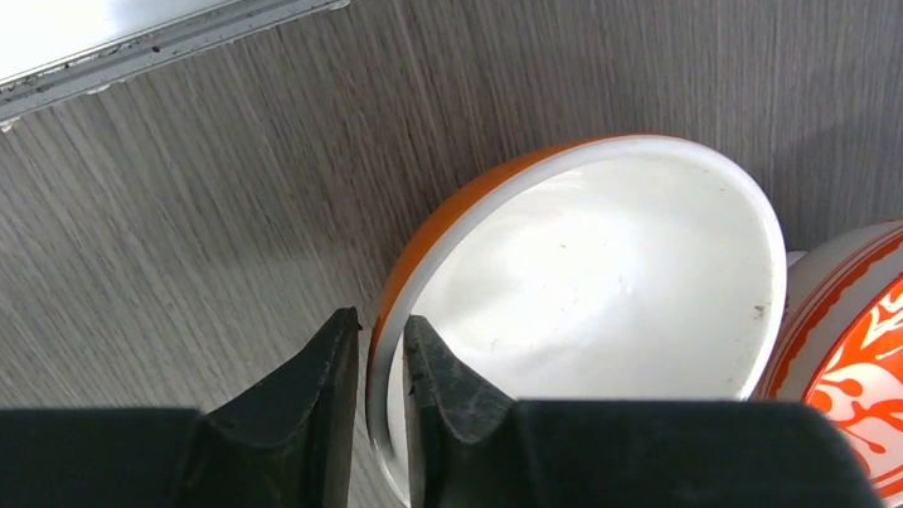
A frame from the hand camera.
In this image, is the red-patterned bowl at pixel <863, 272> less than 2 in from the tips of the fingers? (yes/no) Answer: no
